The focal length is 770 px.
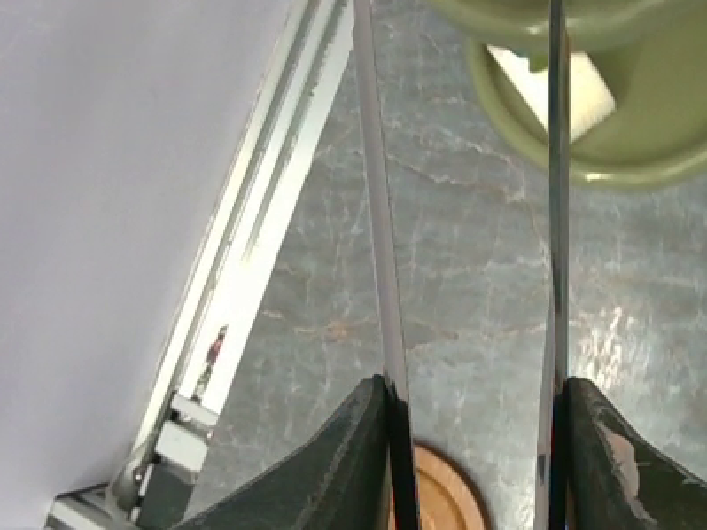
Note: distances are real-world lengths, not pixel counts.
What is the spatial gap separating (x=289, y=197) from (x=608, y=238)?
0.187 m

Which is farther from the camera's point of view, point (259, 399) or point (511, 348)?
point (259, 399)

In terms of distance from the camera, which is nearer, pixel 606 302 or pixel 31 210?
pixel 606 302

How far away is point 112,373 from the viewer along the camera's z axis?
50.5 centimetres

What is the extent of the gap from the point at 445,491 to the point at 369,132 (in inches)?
7.76

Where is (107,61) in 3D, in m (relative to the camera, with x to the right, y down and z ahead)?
(-0.122, -0.102, 0.420)

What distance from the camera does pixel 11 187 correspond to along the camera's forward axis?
401mm

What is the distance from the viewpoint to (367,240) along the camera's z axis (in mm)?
428

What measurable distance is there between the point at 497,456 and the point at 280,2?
1.018ft

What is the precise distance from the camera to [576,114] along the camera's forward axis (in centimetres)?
36.1

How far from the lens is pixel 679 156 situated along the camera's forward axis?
13.51 inches

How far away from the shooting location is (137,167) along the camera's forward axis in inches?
18.15

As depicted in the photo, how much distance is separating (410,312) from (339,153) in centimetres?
10.0

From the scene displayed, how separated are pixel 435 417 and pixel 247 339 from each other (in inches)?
4.79

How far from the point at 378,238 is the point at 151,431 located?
0.678 feet

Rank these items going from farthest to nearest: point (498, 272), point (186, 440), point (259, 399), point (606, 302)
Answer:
point (186, 440), point (259, 399), point (498, 272), point (606, 302)

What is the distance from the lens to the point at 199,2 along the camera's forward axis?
455 mm

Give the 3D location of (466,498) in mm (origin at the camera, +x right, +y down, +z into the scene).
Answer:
(57, 118, 378)

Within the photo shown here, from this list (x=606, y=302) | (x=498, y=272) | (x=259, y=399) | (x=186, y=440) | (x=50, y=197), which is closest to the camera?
(x=606, y=302)

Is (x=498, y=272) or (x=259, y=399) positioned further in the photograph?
(x=259, y=399)

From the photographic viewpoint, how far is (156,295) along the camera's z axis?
1.676 ft

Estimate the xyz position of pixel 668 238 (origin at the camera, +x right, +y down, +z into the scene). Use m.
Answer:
(0.154, -0.013, 0.355)

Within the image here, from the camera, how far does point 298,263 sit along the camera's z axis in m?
0.446
